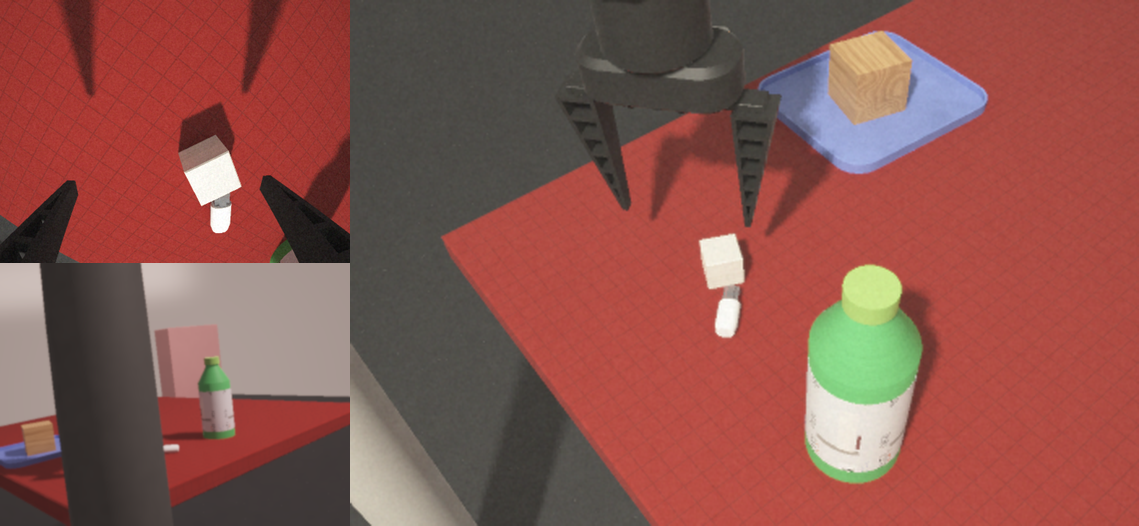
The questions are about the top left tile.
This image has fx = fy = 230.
Q: How much distance lies between the plug at pixel <220, 214> and the point at <150, 32>, point to point?
A. 0.610 metres
B. 0.136 metres
C. 0.224 metres
D. 0.370 metres
A: B.
Q: Which sits in front relative to the camera, the plug at pixel <220, 214> or the cube at pixel <209, 169>?
A. the plug
B. the cube
A: B.
Q: I want to know how far the point at <150, 32> is from the camera.
A. 0.227 metres
B. 0.129 metres
A: B.
